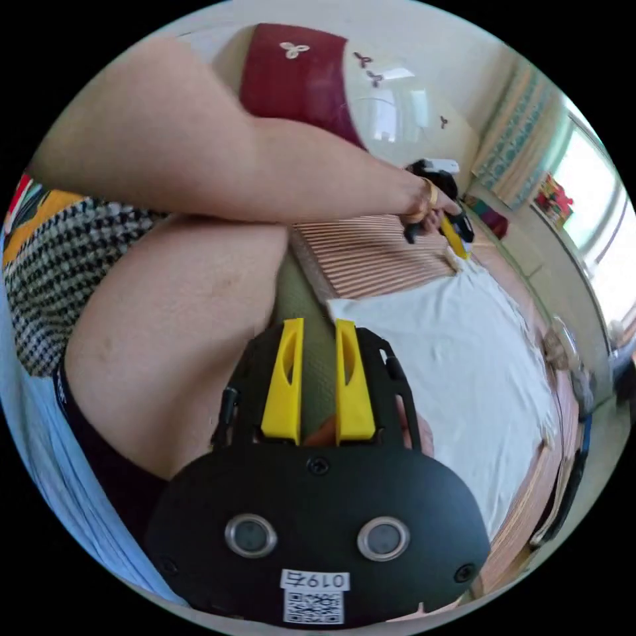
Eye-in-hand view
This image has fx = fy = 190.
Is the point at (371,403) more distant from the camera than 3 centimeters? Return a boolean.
true
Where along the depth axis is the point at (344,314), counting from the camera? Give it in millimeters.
258 millimeters
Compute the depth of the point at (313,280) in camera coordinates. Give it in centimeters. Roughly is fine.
29 centimeters
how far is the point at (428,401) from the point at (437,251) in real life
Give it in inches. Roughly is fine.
18 inches
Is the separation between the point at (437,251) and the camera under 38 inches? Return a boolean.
true
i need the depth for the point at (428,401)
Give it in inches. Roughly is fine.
9 inches
